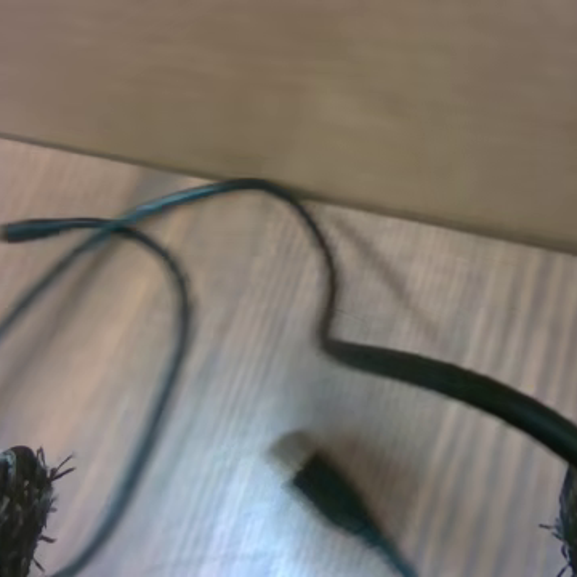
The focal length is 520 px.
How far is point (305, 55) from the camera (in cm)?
13.4
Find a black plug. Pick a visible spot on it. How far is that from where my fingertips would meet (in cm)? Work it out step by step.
Where the fingertips would meet: pixel (310, 477), depth ~ 9.5 cm
Black plug: pixel (318, 480), depth ~ 19.0 cm
Ahead = object depth - fingertip depth = 19.0 - 9.5 = 9.5 cm
Right of the fingertips ~ 0.3 cm
Down from the fingertips ~ 3.6 cm
Straight-line distance = sqrt(ahead**2 + right**2 + down**2) = sqrt(9.5**2 + 0.3**2 + 3.6**2) = 10.2 cm
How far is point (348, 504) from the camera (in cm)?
18.5
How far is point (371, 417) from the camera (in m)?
0.192
